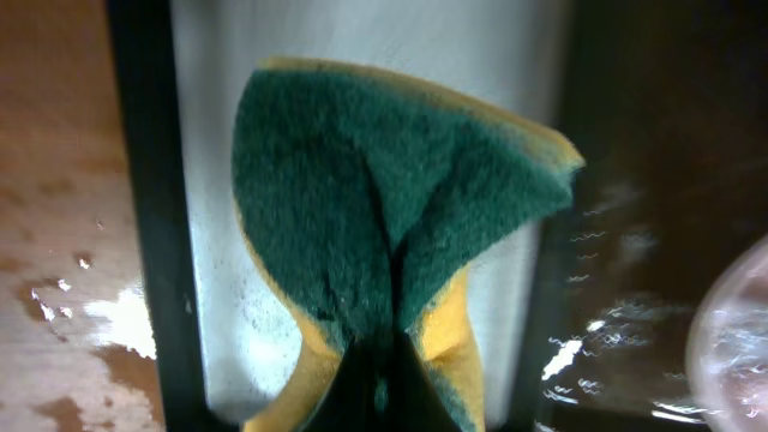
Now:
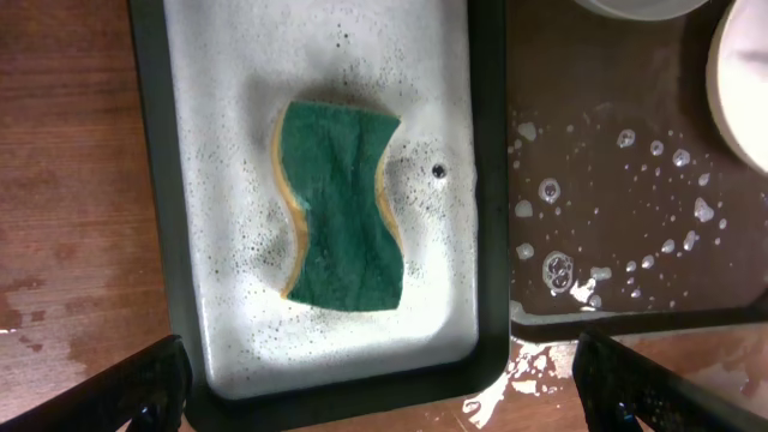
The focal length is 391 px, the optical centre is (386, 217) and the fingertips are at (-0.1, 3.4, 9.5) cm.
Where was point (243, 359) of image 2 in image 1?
[242, 393]
